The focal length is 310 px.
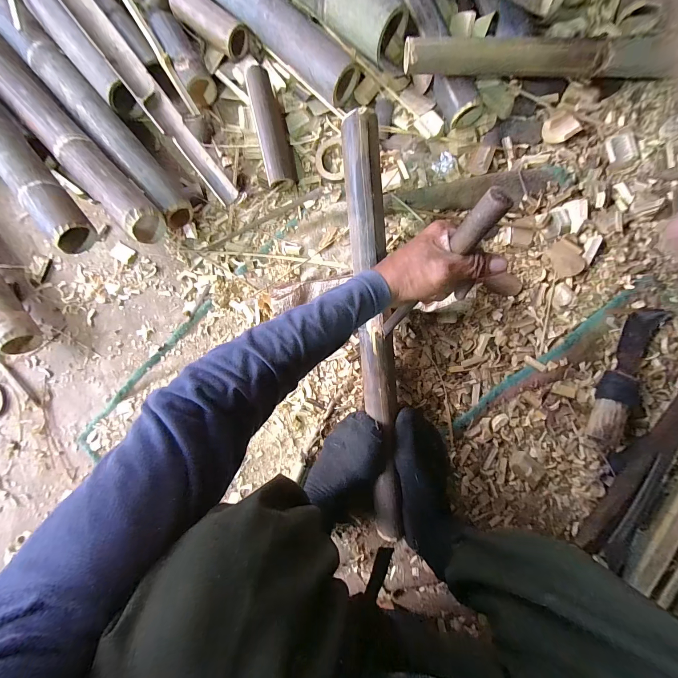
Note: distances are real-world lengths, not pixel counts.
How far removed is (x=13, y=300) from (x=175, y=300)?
298mm

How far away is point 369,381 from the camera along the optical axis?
0.487m

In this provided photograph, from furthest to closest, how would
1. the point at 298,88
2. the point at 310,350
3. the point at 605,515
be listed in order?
1. the point at 298,88
2. the point at 605,515
3. the point at 310,350

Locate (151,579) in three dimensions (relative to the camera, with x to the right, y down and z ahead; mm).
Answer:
(-90, 115, 149)

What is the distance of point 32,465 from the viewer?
60.5 cm

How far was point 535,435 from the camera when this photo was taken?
0.521 m

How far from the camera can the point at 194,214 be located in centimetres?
57.7

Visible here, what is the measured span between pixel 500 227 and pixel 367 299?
0.362m

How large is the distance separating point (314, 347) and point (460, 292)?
172 millimetres

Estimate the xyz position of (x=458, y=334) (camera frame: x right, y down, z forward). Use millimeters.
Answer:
(209, -8, 540)

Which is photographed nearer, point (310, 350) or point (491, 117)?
point (310, 350)

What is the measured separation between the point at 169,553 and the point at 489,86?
725mm

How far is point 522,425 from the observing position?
520mm

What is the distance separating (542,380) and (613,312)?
0.159 metres

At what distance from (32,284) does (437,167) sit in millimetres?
792

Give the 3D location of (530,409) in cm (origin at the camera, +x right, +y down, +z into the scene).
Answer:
(32.1, 11.8, 51.7)

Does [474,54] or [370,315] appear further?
[474,54]

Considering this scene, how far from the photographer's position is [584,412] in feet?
1.688

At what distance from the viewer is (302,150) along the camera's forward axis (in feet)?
1.856

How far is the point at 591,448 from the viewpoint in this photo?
513 millimetres

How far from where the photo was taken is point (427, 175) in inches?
21.08

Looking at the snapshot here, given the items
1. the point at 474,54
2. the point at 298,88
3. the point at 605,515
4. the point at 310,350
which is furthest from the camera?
the point at 298,88

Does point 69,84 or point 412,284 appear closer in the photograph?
point 412,284
